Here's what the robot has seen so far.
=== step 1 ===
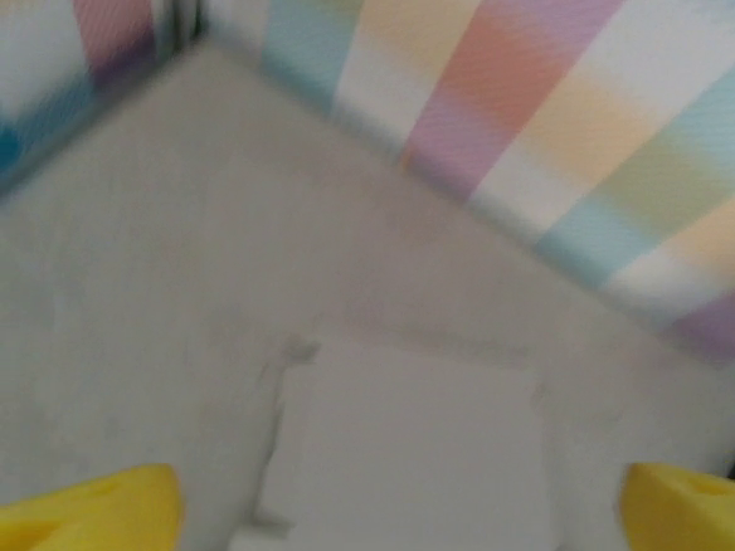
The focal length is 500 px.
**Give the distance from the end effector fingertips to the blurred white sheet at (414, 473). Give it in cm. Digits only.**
30.7

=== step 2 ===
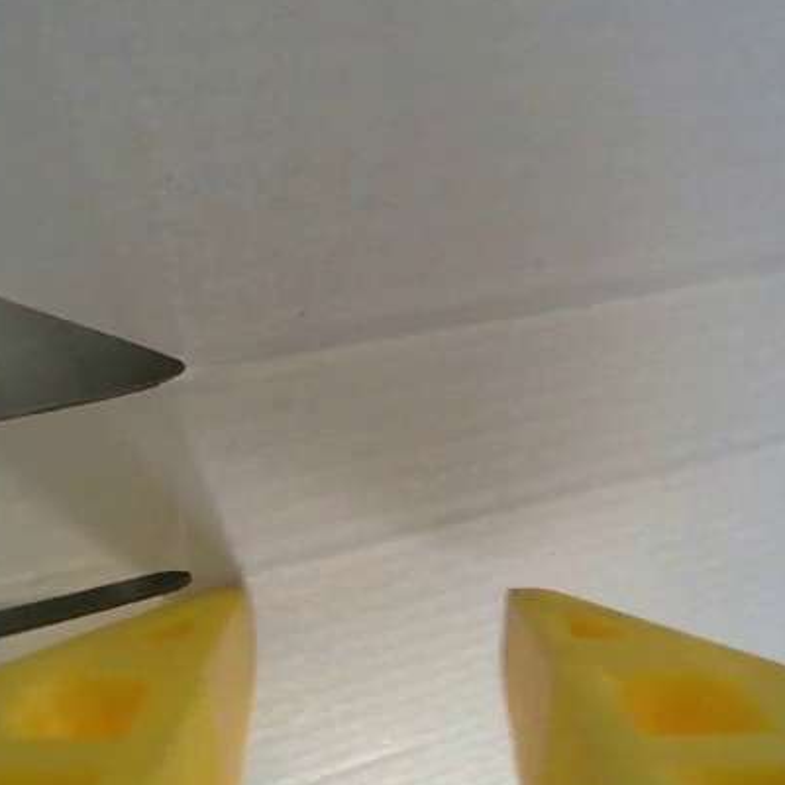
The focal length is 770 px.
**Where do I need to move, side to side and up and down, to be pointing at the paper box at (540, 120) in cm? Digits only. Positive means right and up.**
2.0, 5.5

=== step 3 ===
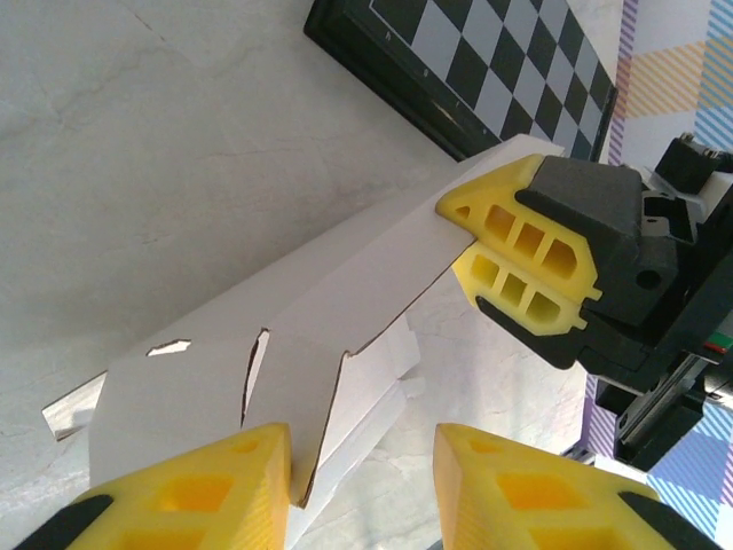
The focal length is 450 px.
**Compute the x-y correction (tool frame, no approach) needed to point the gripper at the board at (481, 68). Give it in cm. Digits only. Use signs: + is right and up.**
9.5, 6.5

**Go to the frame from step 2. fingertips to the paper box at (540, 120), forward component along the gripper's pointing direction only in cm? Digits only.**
2.9

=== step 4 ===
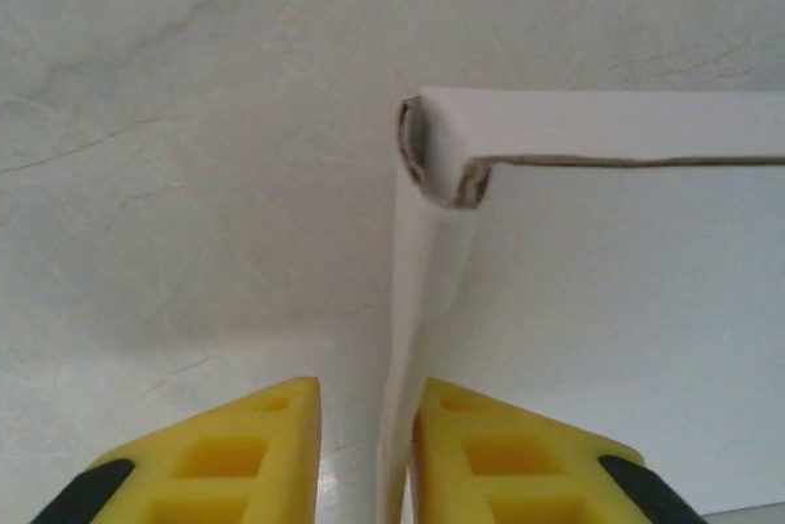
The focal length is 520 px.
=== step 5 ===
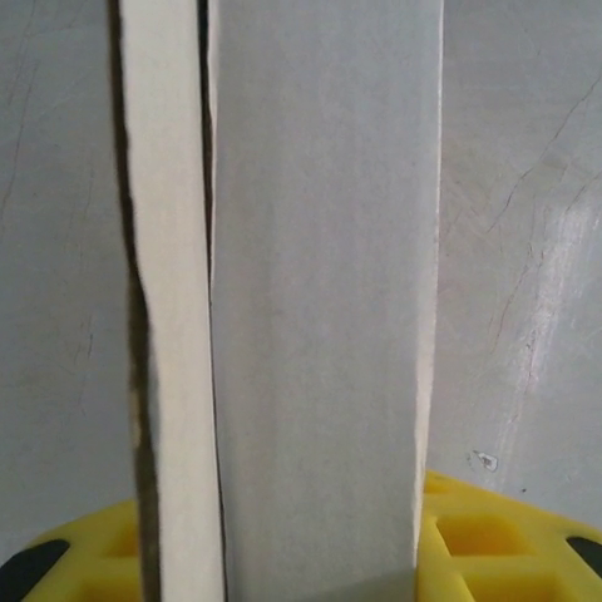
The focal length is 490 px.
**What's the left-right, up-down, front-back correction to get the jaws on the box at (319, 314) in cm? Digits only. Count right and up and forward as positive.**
0.0, 4.7, -1.9

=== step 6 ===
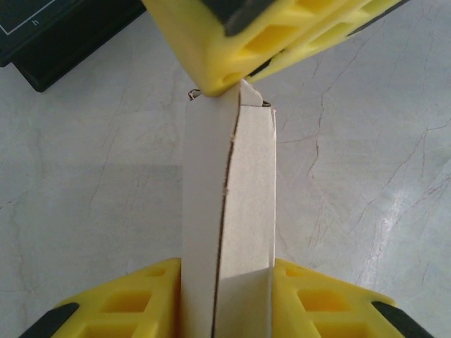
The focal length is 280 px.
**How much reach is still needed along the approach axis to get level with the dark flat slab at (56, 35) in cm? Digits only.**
16.0

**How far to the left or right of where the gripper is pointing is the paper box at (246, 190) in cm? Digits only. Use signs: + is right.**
0.6

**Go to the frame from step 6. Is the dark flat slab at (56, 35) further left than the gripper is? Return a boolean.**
True

